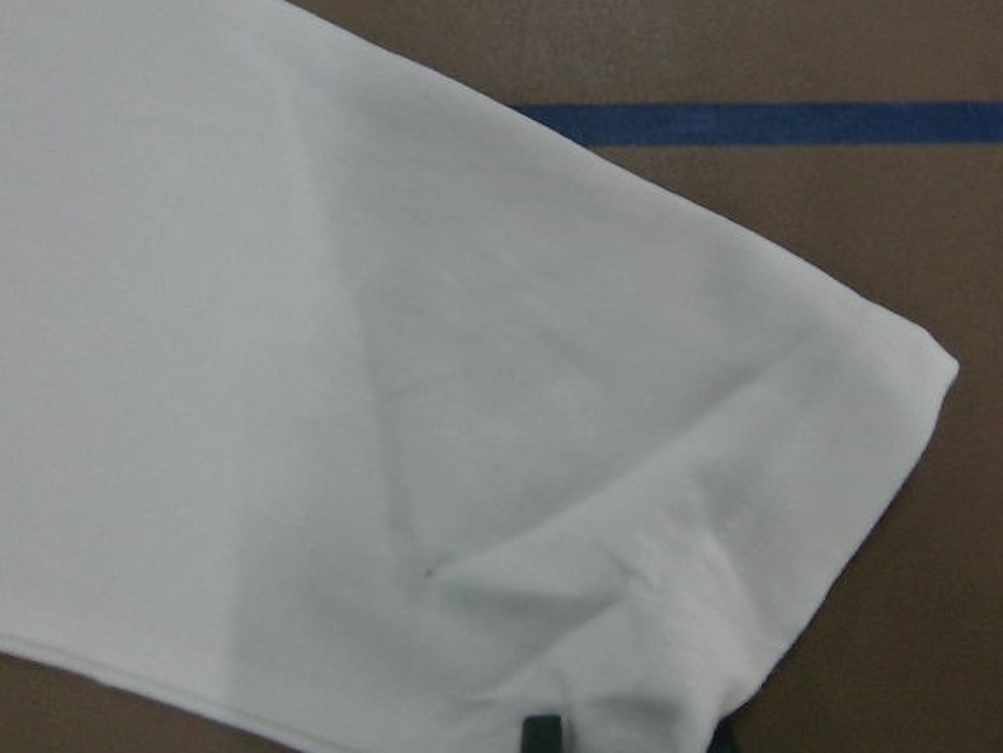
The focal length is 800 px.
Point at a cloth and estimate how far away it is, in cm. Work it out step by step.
Location: (419, 432)
Endpoints: (206, 714), (499, 107)
Span in pixels = √((499 − 206)² + (714 − 107)²) = 674 px
Real span ≈ 13.9 cm
Depth = focal length × real span ÷ span in pixels = 800 × 13.9 ÷ 674 = 16.5 cm
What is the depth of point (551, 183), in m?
0.178
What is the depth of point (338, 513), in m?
0.163
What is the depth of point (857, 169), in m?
0.177
